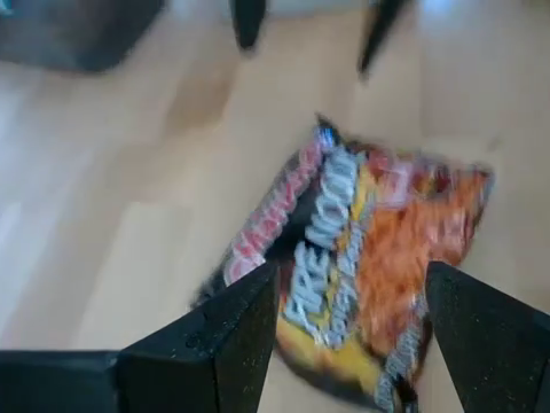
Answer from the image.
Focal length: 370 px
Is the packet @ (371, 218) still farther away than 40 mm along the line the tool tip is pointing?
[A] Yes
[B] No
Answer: [A] Yes
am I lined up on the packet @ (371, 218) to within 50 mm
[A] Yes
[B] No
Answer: [A] Yes
